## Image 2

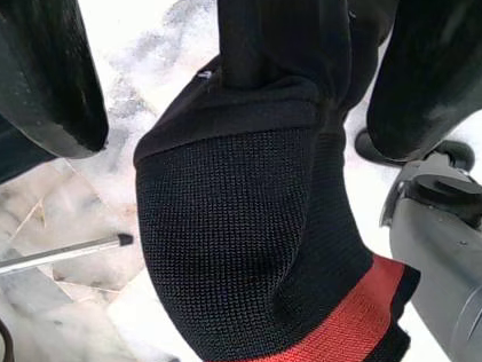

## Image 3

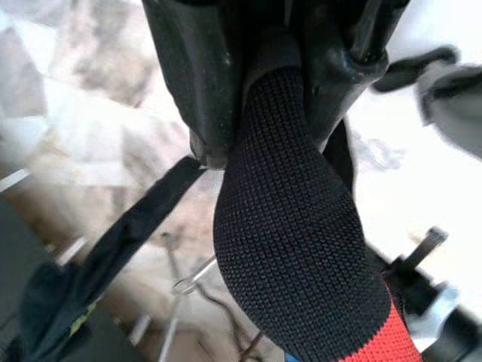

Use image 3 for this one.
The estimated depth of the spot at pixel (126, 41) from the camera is 36 inches.
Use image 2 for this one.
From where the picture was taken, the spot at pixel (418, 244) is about 14 inches away.
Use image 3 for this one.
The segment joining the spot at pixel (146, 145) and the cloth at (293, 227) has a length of 46 inches.
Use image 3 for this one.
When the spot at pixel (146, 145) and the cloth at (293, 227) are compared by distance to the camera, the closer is the cloth at (293, 227).
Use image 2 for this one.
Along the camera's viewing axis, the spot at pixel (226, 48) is 4 inches out.
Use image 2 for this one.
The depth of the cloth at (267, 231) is 3 inches.
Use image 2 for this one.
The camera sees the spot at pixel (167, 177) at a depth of 4 inches.
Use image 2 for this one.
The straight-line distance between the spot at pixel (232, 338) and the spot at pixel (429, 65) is 2 inches.
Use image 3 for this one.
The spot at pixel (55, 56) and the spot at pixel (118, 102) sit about 10 inches from each other.
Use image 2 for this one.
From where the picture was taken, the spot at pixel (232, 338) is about 4 inches away.
